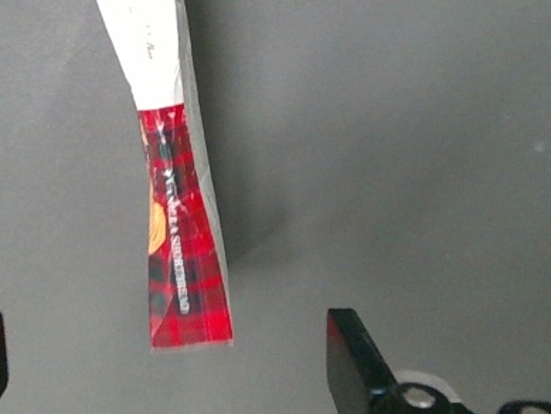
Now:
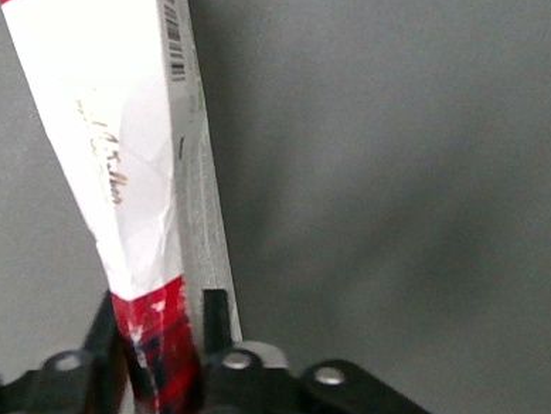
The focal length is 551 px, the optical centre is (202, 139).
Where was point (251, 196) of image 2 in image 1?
[218, 93]
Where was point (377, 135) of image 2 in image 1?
[301, 51]
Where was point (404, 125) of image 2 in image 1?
[318, 44]
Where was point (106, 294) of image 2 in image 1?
[138, 125]
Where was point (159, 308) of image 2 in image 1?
[171, 116]
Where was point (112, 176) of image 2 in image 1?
[148, 44]
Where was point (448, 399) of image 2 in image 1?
[348, 227]
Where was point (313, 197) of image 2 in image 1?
[260, 93]
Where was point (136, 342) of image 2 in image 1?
[160, 130]
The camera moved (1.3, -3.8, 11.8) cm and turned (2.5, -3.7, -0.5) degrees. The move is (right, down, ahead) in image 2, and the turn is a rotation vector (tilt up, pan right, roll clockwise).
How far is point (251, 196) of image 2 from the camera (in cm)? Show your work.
Same point in image 1: (218, 93)
Lens distortion: small
Corrected for the turn = (218, 93) rotated by (-2.5, 3.7, 0.5) degrees = (254, 117)
Parallax in y = 117 - 196 = -79 px
Pixels from centre = 117 - 139 = -22 px
Depth = (focal length * move down - pixels from centre * move ahead) / parallax = (551 * (-3.8) - (-22) * 11.8) / (-79) = (-2093.8 - (-259.6)) / (-79) = -1834.2 / (-79) = 23.2 cm
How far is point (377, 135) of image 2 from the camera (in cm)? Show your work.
Same point in image 1: (301, 51)
Lens distortion: small
Corrected for the turn = (301, 51) rotated by (-2.5, 3.7, 0.5) degrees = (338, 75)
Parallax in y = 75 - 135 = -60 px
Pixels from centre = 75 - 139 = -64 px
Depth = (focal length * move down - pixels from centre * move ahead) / parallax = (551 * (-3.8) - (-64) * 11.8) / (-60) = (-2093.8 - (-755.2)) / (-60) = -1338.6 / (-60) = 22.3 cm
